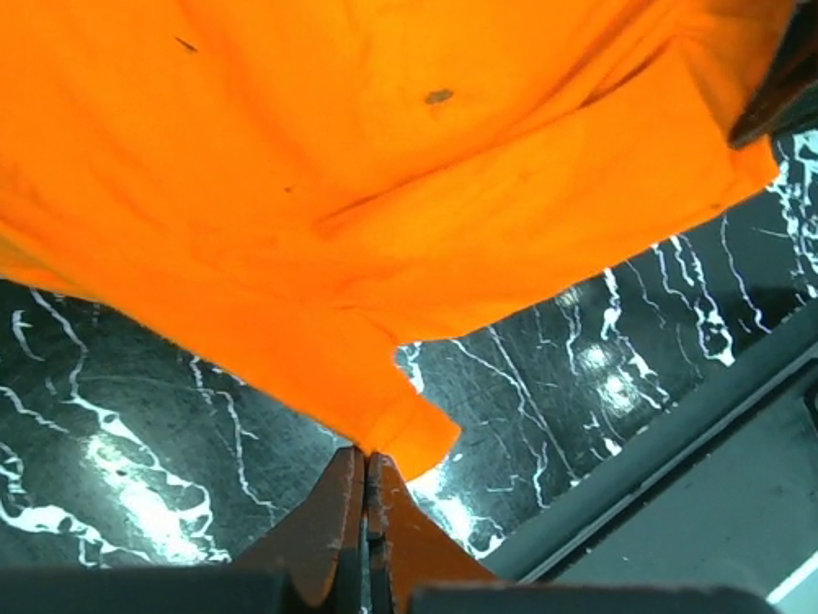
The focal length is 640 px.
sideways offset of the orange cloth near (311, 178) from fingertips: Left 3.5 cm.
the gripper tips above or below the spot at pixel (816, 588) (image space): Above.
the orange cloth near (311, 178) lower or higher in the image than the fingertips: Higher.
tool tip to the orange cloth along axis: 22.5 cm.
